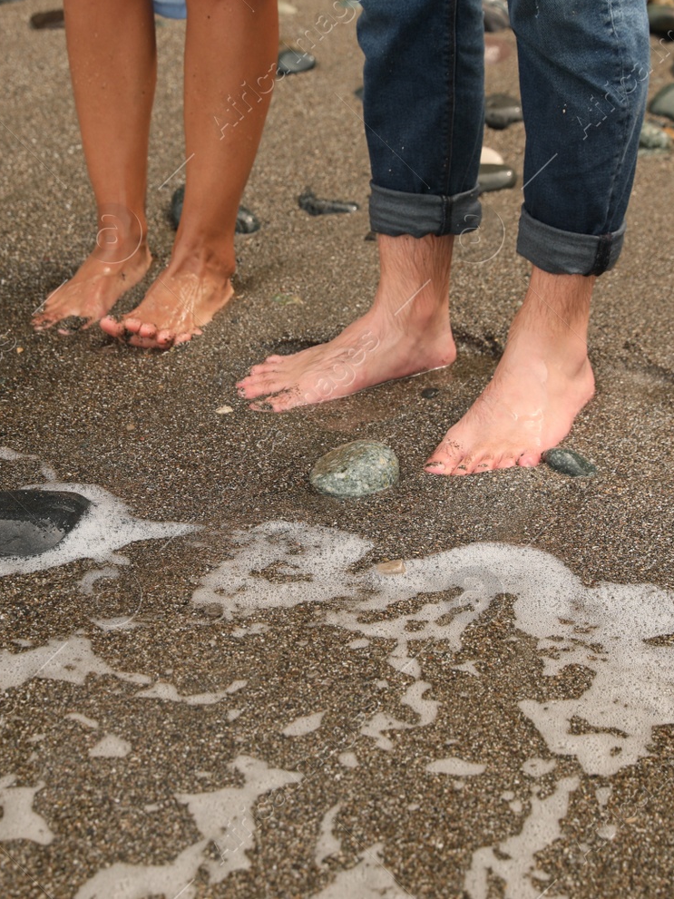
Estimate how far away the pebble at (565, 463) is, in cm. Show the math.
Edge pixels: (542, 453), (596, 471)
Real size ≈ 10.9 cm
Size in pixels = √((596 - 542)² + (471 - 453)²) = 57 px
Focal length ≈ 1130 px
Depth = focal length · real size / size in pixels = 1130 · 10.9 / 57 = 216.1 cm
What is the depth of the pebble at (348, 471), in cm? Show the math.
Edge pixels: (309, 479), (398, 460)
Real size ≈ 17.5 cm
Size in pixels = √((398 - 309)² + (479 - 460)²) = 91 px
Depth = focal length · real size / size in pixels = 1130 · 17.5 / 91 = 217.3 cm
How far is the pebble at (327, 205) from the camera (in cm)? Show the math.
Edge pixels: (300, 194), (354, 211)
Real size ≈ 15.9 cm
Size in pixels = √((354 - 300)² + (211 - 194)²) = 57 px
Depth = focal length · real size / size in pixels = 1130 · 15.9 / 57 = 315.2 cm
